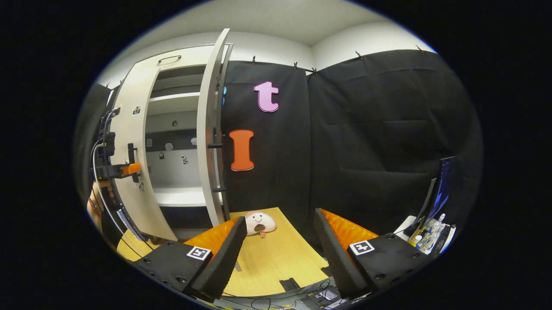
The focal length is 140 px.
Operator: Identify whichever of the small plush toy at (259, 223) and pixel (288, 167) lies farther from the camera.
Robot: Pixel (288, 167)
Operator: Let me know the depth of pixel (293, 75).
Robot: 925 mm
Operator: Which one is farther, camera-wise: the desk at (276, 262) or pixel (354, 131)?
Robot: Pixel (354, 131)
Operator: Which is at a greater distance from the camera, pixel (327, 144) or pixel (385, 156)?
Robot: Pixel (327, 144)
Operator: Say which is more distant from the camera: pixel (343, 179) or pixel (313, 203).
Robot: Pixel (313, 203)
